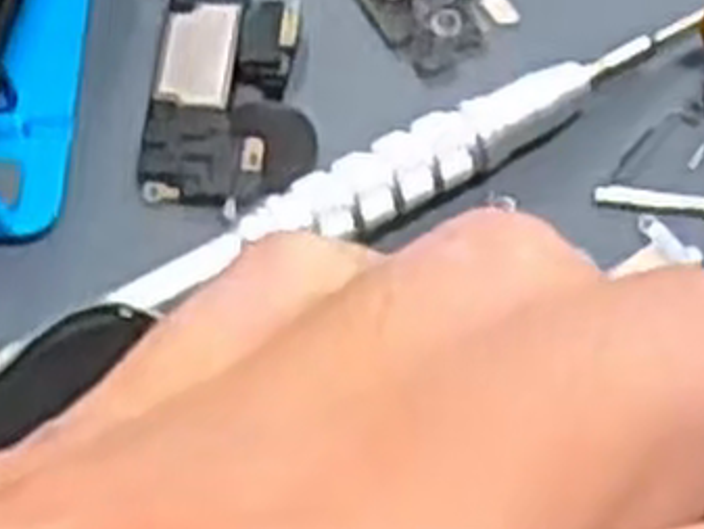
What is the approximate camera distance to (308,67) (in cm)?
25.0

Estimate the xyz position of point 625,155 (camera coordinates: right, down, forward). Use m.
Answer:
(0.039, -0.016, 0.240)

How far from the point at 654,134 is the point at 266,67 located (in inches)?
2.30

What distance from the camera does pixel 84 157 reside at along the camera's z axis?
24.6 cm

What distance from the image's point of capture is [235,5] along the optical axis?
0.253 meters

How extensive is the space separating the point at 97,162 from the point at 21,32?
0.025 metres

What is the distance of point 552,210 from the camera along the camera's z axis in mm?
236

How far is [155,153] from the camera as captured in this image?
244mm

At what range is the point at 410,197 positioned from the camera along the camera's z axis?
9.10 inches

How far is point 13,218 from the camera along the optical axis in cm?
23.8

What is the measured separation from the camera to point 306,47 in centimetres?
25.1

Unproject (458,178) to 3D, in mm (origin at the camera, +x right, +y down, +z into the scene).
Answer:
(15, -12, 233)

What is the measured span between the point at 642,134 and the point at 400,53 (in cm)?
3.9

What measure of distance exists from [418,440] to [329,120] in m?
0.107

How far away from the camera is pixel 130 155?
24.5cm

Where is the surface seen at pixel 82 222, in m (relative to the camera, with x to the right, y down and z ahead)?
(-0.039, -0.006, 0.241)
